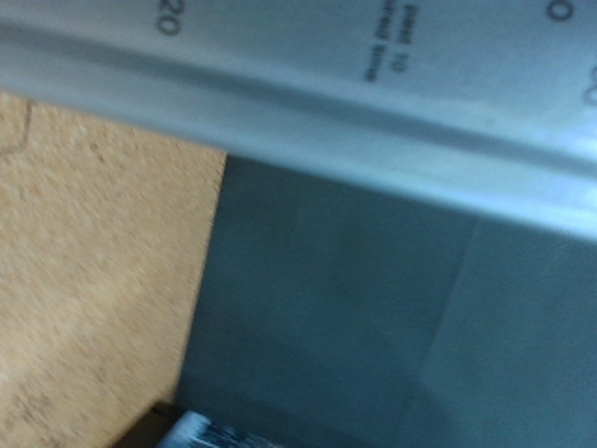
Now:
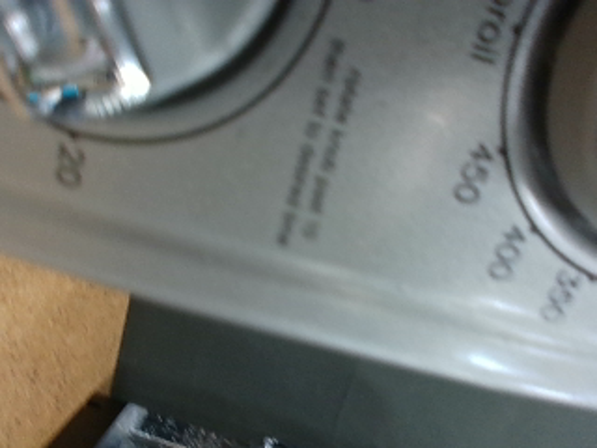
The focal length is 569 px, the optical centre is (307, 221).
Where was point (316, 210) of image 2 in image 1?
[406, 40]
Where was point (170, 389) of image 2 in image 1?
[230, 399]
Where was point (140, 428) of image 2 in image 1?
[200, 435]
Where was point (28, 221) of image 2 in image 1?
[130, 69]
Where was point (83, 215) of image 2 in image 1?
[180, 60]
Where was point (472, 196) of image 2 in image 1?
[567, 13]
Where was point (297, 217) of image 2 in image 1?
[386, 50]
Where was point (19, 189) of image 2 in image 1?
[122, 37]
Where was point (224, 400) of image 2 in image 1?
[284, 411]
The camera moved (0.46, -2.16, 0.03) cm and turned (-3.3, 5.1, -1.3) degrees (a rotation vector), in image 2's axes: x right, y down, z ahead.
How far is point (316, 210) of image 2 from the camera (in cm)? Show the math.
Match in image 1: (406, 40)
Lens distortion: small
With the camera's turn undone = (406, 40) rotated by (3.3, -5.1, 1.3) degrees = (360, 7)
Shift in y = 7 - 210 = -203 px
Pixels from centre = 7 - 221 = -214 px
Depth = (focal length × move down - pixels from centre × move ahead) / shift = (569 × (-2.16) - (-214) × 0.03) / (-203) = (-1229.04 - (-6.42)) / (-203) = -1222.62 / (-203) = 6.0 cm
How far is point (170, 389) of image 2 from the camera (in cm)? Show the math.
Match in image 1: (230, 399)
Lens distortion: small
With the camera's turn undone = (230, 399) rotated by (3.3, -5.1, 1.3) degrees = (176, 364)
Shift in y = 364 - 389 = -25 px
Pixels from centre = 364 - 221 = 143 px
Depth = (focal length × move down - pixels from centre × move ahead) / shift = (569 × (-2.16) - 143 × 0.03) / (-25) = (-1229.04 - 4.29) / (-25) = -1233.33 / (-25) = 49.3 cm
